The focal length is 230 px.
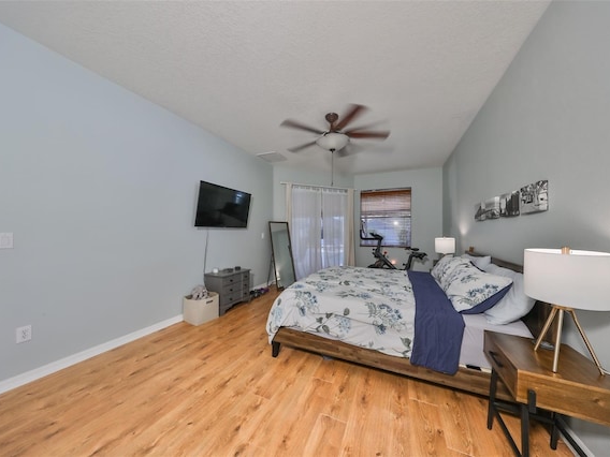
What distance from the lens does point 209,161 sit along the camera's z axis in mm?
3434

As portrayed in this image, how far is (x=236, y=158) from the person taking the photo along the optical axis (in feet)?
12.9

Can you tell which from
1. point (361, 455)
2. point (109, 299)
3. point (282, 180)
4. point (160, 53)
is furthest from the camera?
point (282, 180)

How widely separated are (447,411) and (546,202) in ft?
5.19

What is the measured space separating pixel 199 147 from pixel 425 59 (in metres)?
2.86

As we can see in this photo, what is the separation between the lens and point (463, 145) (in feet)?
11.1

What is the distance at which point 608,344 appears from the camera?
1110mm

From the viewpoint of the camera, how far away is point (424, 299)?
6.50ft

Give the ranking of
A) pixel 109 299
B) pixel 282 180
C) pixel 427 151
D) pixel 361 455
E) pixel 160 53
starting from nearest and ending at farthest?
1. pixel 361 455
2. pixel 160 53
3. pixel 109 299
4. pixel 427 151
5. pixel 282 180

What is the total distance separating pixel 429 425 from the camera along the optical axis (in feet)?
4.78

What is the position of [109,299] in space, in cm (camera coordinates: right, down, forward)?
(-199, 73, 234)

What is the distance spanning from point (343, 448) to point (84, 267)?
2.60m

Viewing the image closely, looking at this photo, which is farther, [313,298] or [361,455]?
[313,298]

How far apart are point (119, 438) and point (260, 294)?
112 inches

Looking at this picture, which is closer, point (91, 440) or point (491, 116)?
point (91, 440)

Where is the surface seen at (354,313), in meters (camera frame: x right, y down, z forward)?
(0.43, 0.72, 1.94)

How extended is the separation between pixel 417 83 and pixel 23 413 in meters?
4.02

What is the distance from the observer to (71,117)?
2.06 m

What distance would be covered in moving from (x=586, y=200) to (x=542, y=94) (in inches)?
33.4

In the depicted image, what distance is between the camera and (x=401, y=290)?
2.26 meters

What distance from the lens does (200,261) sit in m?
3.35

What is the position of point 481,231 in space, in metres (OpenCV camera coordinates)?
(2.15, 0.03, 2.77)
